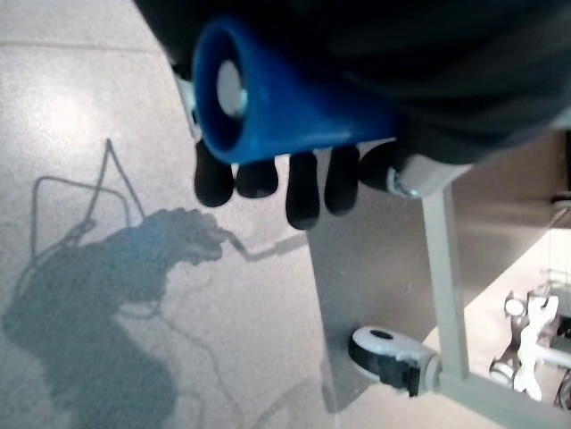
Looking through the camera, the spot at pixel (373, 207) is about 23.8 in away.
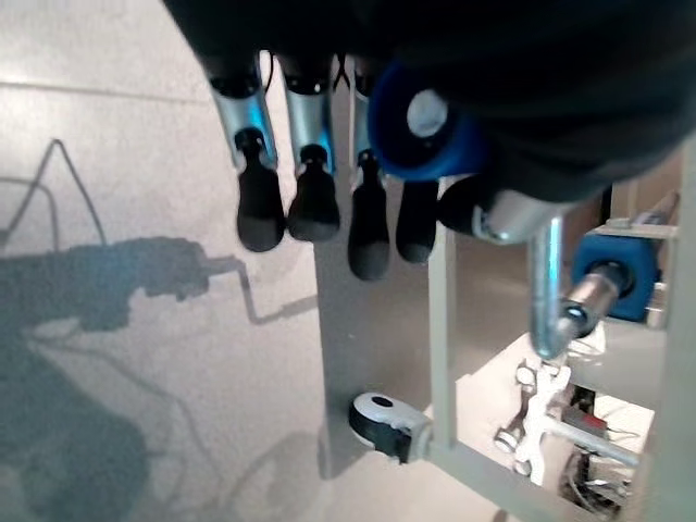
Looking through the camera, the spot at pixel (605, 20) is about 1.8 in away.
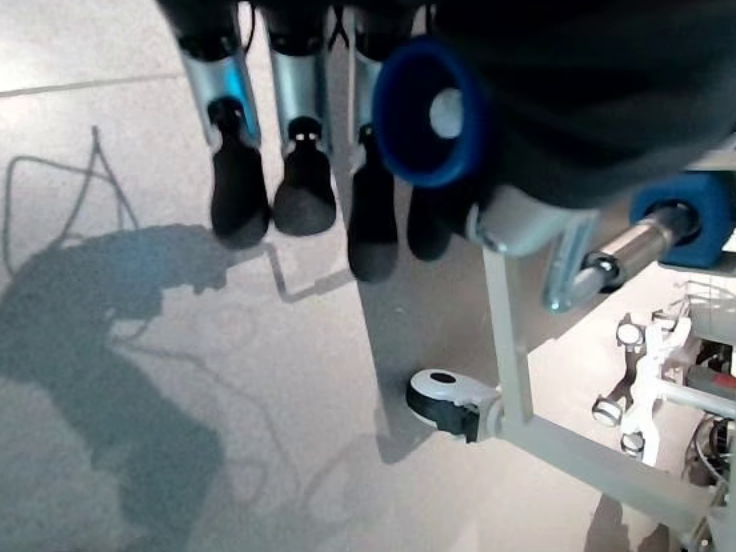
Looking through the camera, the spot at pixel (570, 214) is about 3.0 in away.
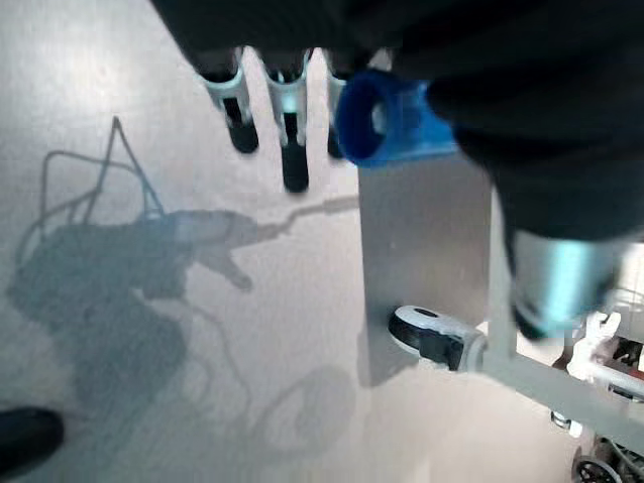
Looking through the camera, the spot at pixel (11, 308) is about 12.0 in away.
